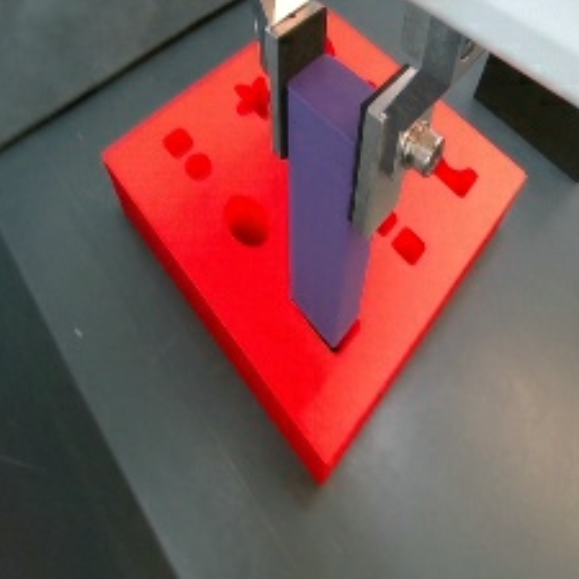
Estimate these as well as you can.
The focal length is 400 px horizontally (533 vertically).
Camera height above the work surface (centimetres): 27
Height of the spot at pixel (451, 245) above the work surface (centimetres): 5
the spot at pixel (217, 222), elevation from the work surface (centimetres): 5
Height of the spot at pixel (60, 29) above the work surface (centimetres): 4
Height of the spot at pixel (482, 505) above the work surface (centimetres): 0
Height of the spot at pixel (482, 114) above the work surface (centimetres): 0
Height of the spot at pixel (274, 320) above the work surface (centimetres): 5
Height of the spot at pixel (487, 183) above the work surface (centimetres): 5
